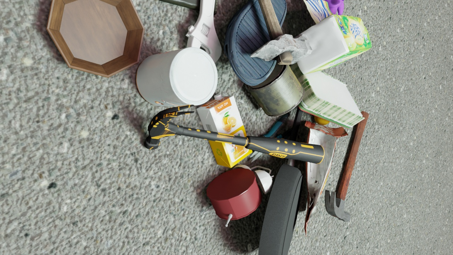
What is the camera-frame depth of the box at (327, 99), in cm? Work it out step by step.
Edges: (290, 66), (363, 118)
Physical span parallel to the image plane ≈ 20.3 cm
Span in pixels = √((363 − 290)² + (118 − 66)²) = 90 px
Focal length ≈ 320 px
Distance = focal length × physical span / span in pixels = 320 × 20.3 / 90 = 72.2 cm
